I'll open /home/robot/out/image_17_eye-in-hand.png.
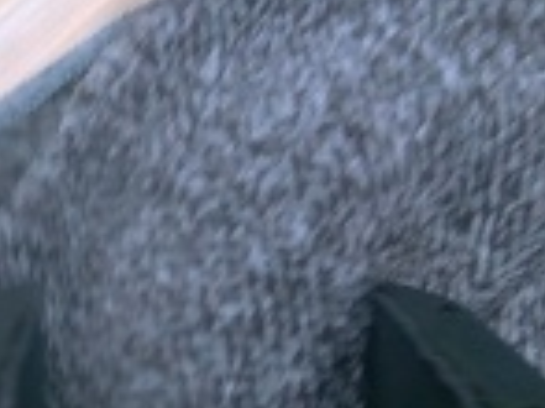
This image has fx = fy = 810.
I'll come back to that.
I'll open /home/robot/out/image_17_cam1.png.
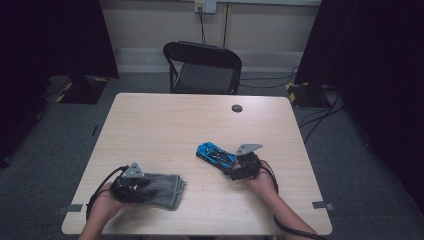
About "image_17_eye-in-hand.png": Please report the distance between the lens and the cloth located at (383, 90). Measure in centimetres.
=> 12.6
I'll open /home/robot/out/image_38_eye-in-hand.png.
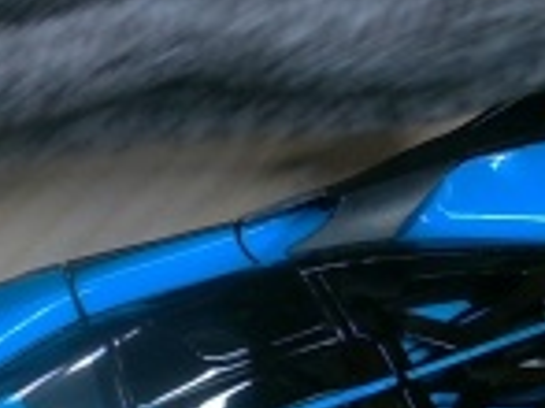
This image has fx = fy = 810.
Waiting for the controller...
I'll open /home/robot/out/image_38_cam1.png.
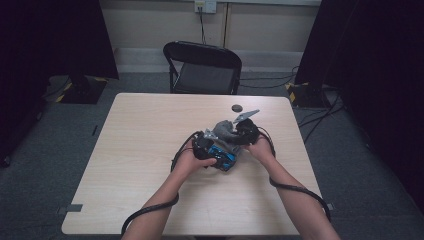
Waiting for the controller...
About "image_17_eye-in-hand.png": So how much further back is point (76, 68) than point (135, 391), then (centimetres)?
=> 2.5
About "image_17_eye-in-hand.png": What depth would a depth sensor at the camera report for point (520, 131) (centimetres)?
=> 12.9
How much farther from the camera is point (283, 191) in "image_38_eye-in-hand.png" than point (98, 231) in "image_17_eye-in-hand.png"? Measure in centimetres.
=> 3.4
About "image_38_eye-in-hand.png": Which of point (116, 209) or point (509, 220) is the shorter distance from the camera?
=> point (509, 220)
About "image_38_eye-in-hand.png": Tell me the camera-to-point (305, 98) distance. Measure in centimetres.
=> 11.5
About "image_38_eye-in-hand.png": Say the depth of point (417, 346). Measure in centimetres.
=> 9.7
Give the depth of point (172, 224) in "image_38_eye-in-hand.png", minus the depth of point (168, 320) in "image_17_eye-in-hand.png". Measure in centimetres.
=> 3.2
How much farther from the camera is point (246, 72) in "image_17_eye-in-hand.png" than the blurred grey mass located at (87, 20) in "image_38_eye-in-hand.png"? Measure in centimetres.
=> 2.1
